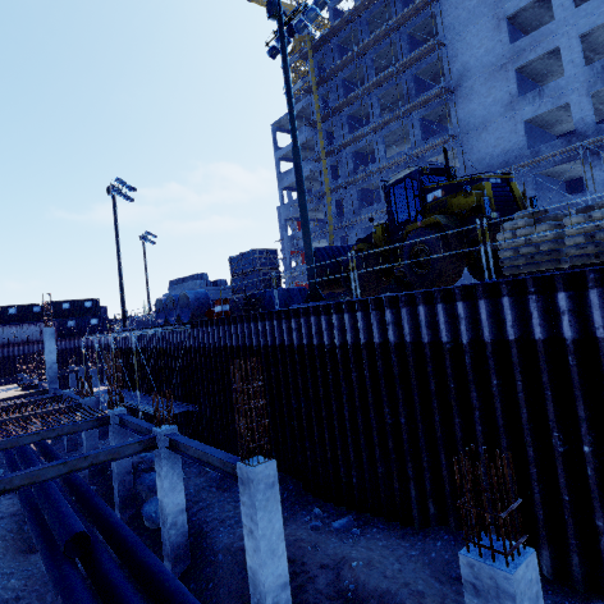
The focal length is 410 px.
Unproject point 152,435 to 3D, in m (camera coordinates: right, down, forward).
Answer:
(-4.54, 4.01, 12.32)

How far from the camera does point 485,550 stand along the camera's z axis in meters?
5.12

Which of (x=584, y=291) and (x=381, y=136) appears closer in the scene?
(x=584, y=291)

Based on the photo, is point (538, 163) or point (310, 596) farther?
point (538, 163)

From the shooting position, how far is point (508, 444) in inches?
358

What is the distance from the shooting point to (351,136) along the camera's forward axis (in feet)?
131

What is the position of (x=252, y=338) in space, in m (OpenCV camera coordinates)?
(-2.01, 1.41, 16.24)

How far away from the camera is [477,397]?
9.49 meters

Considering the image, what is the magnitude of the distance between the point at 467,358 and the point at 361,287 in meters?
6.73

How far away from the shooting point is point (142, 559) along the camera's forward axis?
10.7 metres

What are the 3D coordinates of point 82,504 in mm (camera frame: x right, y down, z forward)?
(-8122, 7431, 14953)

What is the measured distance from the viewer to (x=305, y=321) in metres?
13.7

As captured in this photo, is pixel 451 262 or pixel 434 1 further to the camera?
pixel 434 1

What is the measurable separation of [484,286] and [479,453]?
375 cm

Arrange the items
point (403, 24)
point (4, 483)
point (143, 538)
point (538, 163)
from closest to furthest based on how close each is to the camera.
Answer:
point (4, 483)
point (143, 538)
point (538, 163)
point (403, 24)

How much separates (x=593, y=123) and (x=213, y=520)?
31.7 meters

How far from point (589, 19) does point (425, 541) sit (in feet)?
108

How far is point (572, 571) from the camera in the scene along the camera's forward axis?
8428 mm

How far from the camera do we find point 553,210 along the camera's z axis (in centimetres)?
2937

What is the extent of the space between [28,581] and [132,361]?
14982 millimetres

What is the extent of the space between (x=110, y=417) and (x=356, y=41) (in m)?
45.0

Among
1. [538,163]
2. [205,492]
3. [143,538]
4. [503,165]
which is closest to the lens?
[143,538]

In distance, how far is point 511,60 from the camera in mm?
30385
